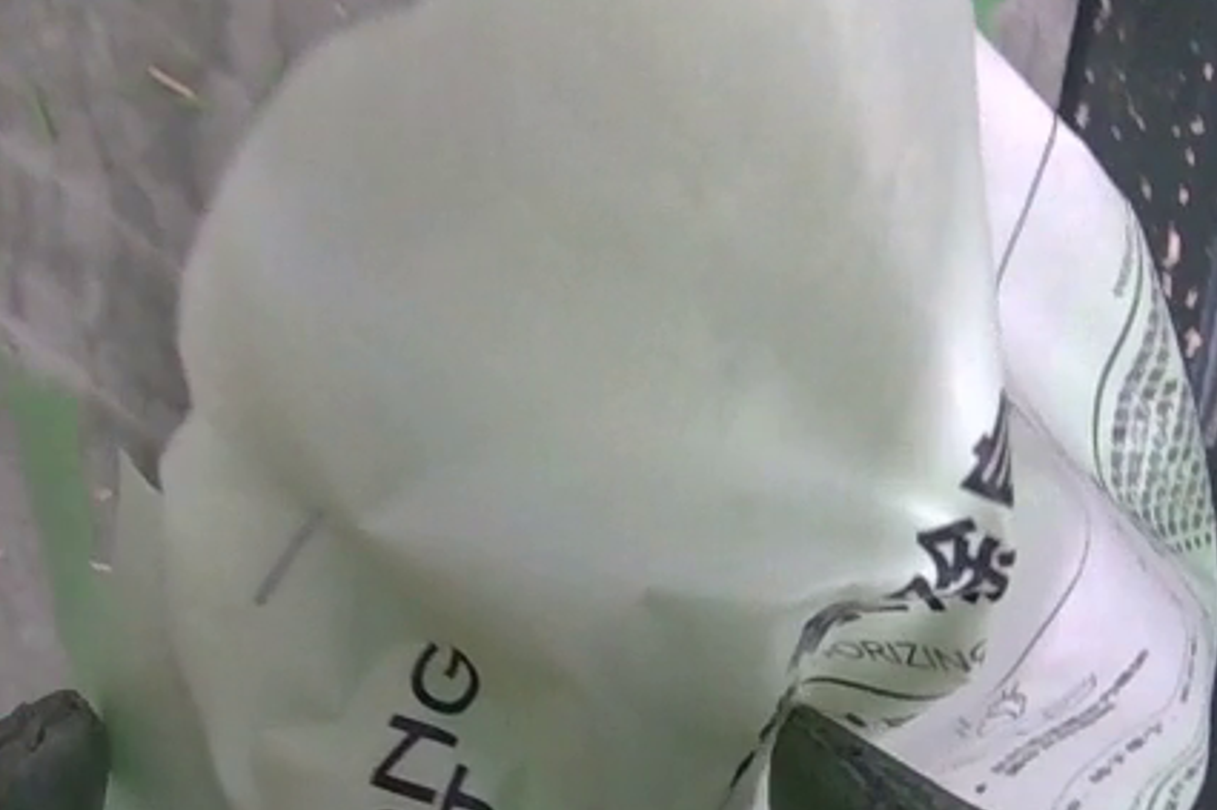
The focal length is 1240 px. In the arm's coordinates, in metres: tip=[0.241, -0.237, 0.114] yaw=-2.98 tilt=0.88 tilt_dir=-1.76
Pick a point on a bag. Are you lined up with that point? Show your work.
Bag: at (628, 473)
Spot straight below the gripper: (436, 727)
Error right in the image ≈ 0.005 m
Error up in the image ≈ 0.031 m
Image right, in the arm's axes = (cos(yaw), sin(yaw)) = (cos(-2.98), sin(-2.98)) = (-0.987, -0.161)
Image up, in the arm's axes = (-sin(yaw), cos(yaw)) = (0.161, -0.987)
Move = error right × image right + error up × image up = 0.005 × (-0.987, -0.161) + 0.031 × (0.161, -0.987) = (0.000, -0.031) m
New position = tip + move = (0.241, -0.237) + (0.000, -0.031) = (0.241, -0.268) m
Length of the move = √(0.000² + (-0.031)²) = 0.031 m
Lined up (within 0.02 m)? 0.031 ≥ 0.02, so no
